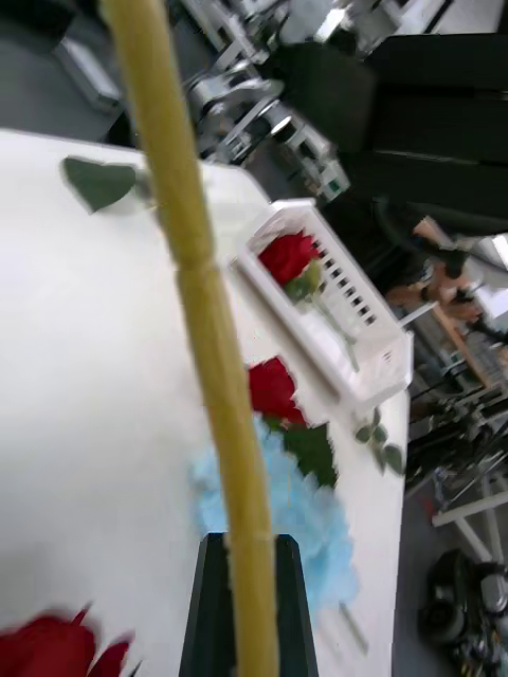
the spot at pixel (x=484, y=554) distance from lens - 2503 mm.
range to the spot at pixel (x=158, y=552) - 316 mm.
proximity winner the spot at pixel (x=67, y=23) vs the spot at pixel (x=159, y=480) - The spot at pixel (x=159, y=480).
